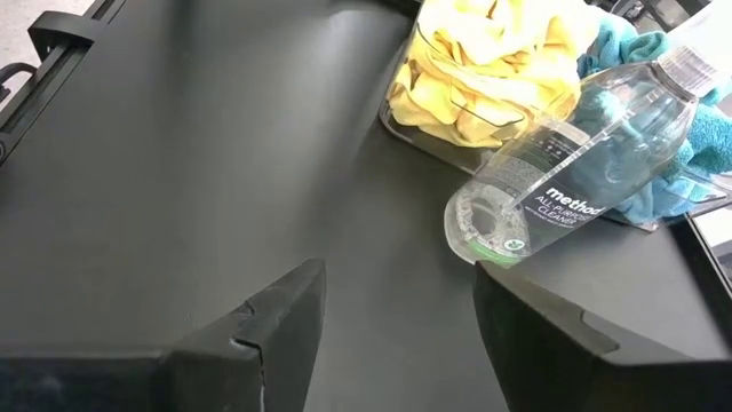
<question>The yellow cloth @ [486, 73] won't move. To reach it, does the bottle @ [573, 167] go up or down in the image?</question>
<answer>up</answer>
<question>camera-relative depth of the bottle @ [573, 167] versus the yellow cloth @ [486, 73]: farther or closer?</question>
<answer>closer</answer>
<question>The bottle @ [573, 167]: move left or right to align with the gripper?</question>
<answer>left</answer>
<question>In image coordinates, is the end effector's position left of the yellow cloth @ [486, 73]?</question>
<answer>Yes.</answer>
